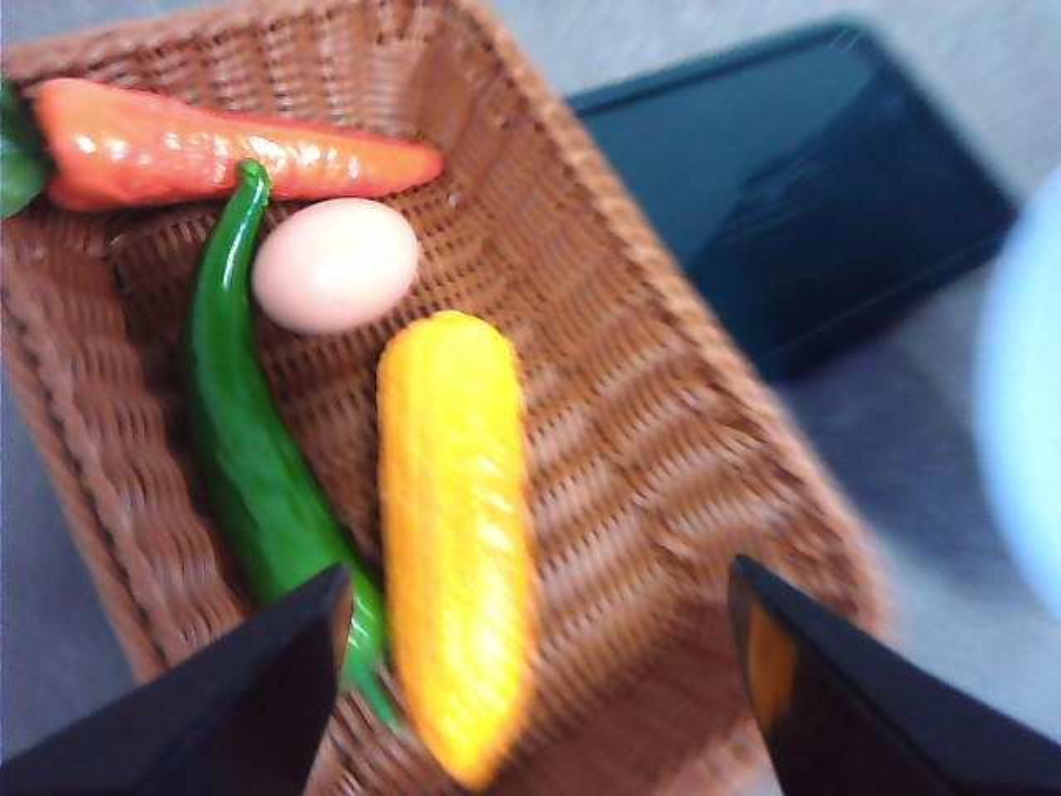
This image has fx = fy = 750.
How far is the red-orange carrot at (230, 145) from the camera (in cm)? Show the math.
True size ≈ 13.6 cm
Endpoints: (47, 145), (423, 145)
Size in pixels = 423 - 47 = 376 px
Distance from the camera = focal length · true size / size in pixels = 750 · 13.6 / 376 = 27.1 cm
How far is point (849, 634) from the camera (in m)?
0.094
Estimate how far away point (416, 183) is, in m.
0.311
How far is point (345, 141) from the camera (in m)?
0.284
